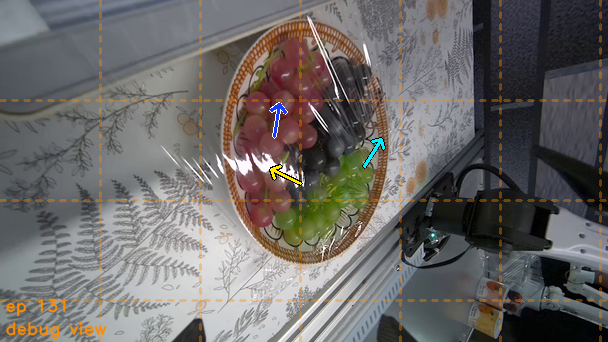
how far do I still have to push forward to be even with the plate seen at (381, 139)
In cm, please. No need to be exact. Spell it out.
Twenty-one centimetres

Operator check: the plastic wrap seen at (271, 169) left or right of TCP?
Left

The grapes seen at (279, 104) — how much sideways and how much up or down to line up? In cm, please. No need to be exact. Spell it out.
One centimetre to the left / seven centimetres up

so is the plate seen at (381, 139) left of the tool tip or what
No

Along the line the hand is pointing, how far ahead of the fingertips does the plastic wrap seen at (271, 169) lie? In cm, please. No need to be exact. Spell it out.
Ten centimetres

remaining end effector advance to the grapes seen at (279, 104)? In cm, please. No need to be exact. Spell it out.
Twelve centimetres

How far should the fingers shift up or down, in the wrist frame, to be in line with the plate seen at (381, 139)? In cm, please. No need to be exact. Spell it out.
Three centimetres up

